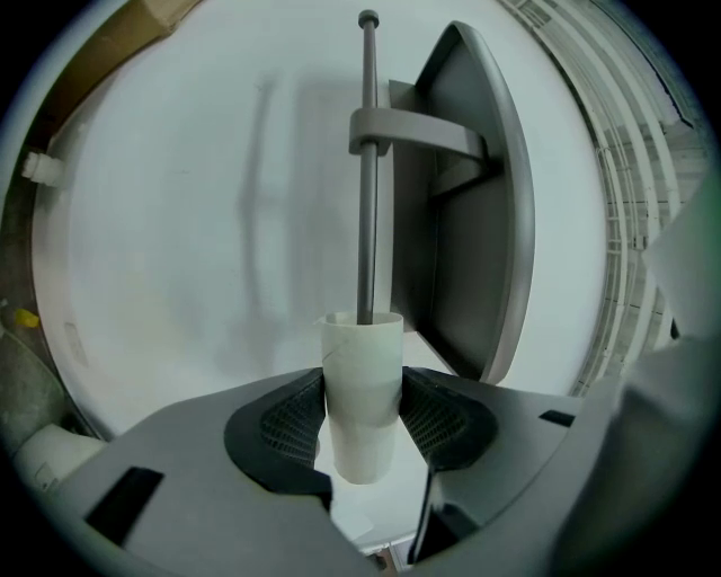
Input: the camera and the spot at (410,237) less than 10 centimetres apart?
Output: no
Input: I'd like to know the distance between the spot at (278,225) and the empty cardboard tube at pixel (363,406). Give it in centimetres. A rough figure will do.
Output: 15 centimetres
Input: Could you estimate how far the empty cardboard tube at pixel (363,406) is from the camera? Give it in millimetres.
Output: 73 millimetres
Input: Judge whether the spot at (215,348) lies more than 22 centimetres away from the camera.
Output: no
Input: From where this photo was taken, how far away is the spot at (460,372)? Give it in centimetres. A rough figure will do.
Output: 11 centimetres
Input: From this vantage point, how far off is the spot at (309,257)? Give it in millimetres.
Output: 144 millimetres
